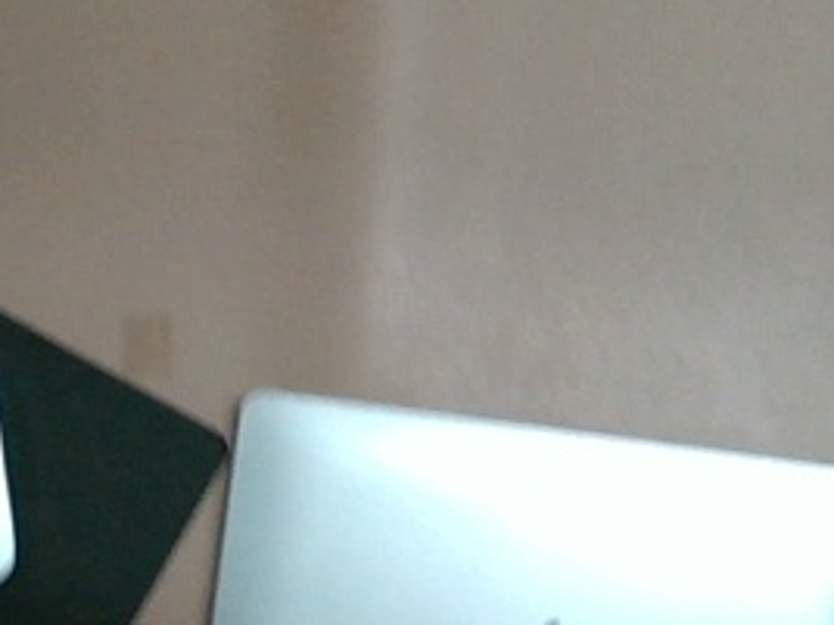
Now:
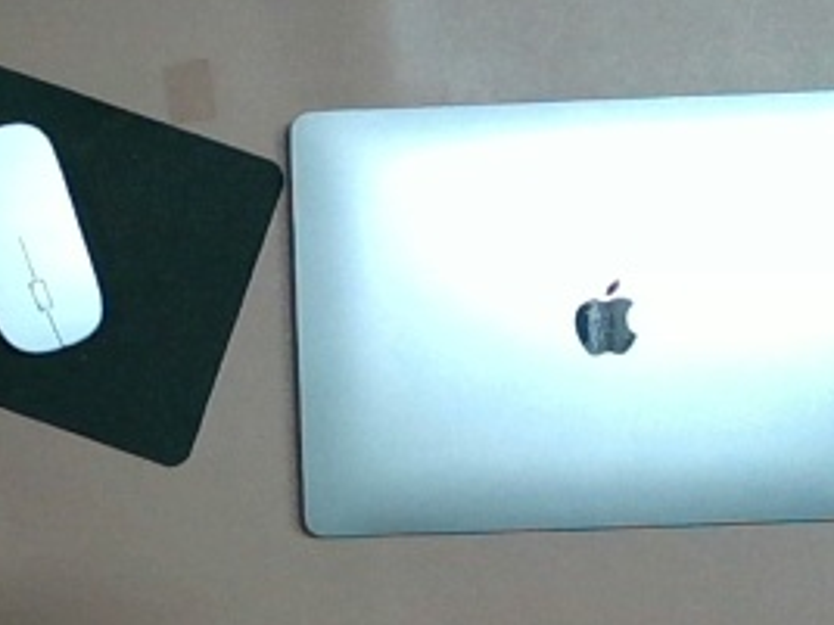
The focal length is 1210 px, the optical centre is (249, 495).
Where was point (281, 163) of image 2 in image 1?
[227, 436]
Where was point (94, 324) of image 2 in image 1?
[3, 573]
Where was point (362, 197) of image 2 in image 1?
[304, 487]
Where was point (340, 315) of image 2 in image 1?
[261, 605]
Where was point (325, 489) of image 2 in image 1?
out of view
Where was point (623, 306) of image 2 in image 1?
out of view
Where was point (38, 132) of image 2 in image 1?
out of view
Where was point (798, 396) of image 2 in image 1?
out of view
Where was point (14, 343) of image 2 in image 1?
out of view
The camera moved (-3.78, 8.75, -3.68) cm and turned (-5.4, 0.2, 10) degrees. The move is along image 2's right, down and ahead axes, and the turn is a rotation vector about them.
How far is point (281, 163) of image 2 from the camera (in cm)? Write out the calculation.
Match in image 1: (227, 436)
Lens distortion: small
With the camera's turn undone = (227, 436) rotated by (5.4, -0.2, -10) degrees = (203, 327)
Parallax in y = 327 − 163 = 164 px
Pixels from centre = 327 − 495 = -168 px
Depth = (focal length × move down − pixels from centre × move ahead) / parallax = (1210 × 8.75 − (-168) × (-3.68)) / 164 = (10587.5 − 618.24) / 164 = 9969.26 / 164 = 60.8 cm
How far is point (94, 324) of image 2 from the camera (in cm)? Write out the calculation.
Match in image 1: (3, 573)
Lens distortion: small
With the camera's turn undone = (3, 573) rotated by (5.4, -0.2, -10) degrees = (7, 501)
Parallax in y = 501 − 324 = 177 px
Pixels from centre = 501 − 495 = 6 px
Depth = (focal length × move down − pixels from centre × move ahead) / parallax = (1210 × 8.75 − 6 × (-3.68)) / 177 = (10587.5 − (-22.08)) / 177 = 10609.58 / 177 = 59.9 cm
